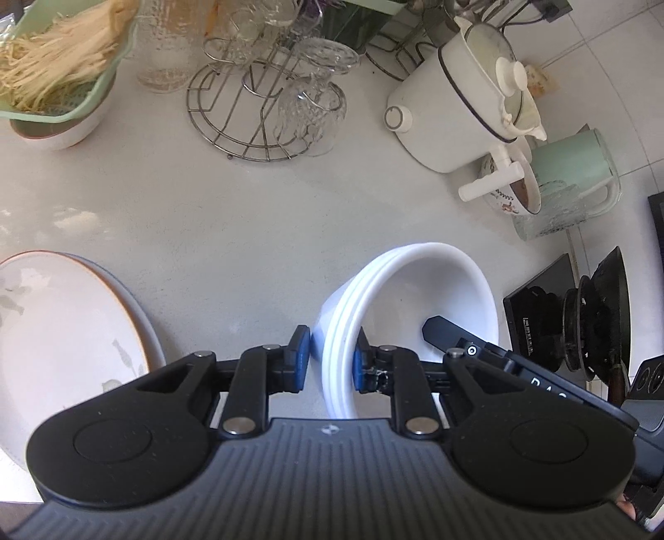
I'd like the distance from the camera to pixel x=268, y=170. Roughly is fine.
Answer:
I'd say 323 mm.
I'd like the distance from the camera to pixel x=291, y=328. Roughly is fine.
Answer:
I'd say 297 mm.
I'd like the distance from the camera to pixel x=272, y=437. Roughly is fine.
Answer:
I'd say 56 mm.
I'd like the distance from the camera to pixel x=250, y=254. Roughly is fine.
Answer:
I'd say 295 mm.
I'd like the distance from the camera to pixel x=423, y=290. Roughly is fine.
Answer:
I'd say 193 mm.
